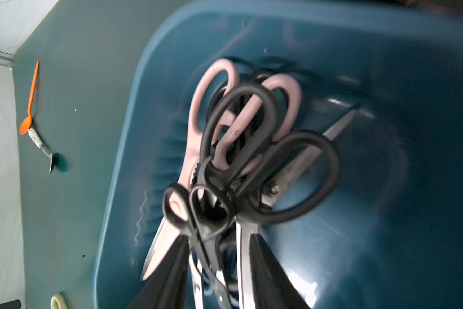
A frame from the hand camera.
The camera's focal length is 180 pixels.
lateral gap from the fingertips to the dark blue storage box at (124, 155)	0.063 m left
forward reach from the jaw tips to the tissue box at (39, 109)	Not in the image
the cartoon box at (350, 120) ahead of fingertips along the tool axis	Not found
